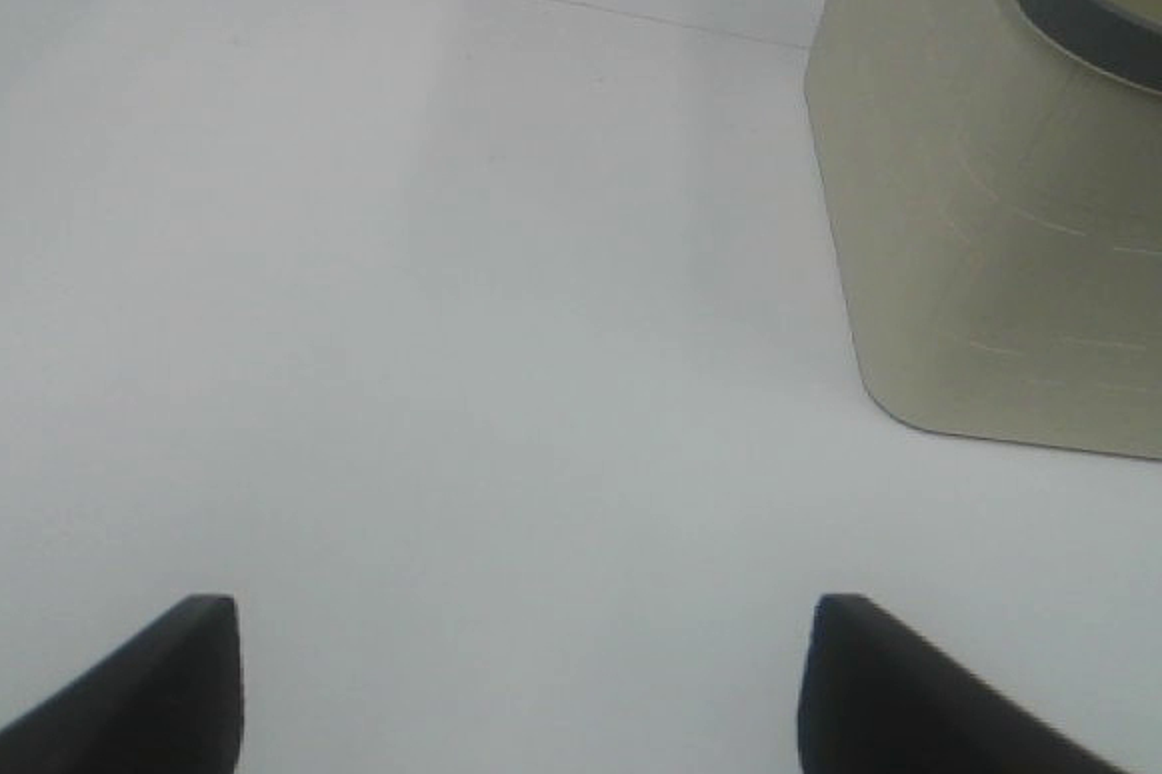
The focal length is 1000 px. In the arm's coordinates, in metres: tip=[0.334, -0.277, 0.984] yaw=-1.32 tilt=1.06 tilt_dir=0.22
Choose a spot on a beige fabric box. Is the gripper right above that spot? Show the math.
Beige fabric box: at (1005, 205)
Where the gripper would land: below the picture
Error right in the picture ≈ 0.162 m
Error up in the picture ≈ 0.201 m
Picture right, in the arm's axes = (cos(yaw), sin(yaw)) = (cos(-1.32), sin(-1.32)) = (0.248, -0.969)
Picture up, in the arm's axes = (-sin(yaw), cos(yaw)) = (0.969, 0.248)
Move = error right × picture right + error up × picture up = 0.162 × (0.248, -0.969) + 0.201 × (0.969, 0.248) = (0.235, -0.107) m
Target = tip + move = (0.334, -0.277) + (0.235, -0.107) = (0.569, -0.384) m
Length of the move = √(0.235² + (-0.107)²) = 0.258 m
Lined up (within 0.02 m)? 0.258 ≥ 0.02, so no
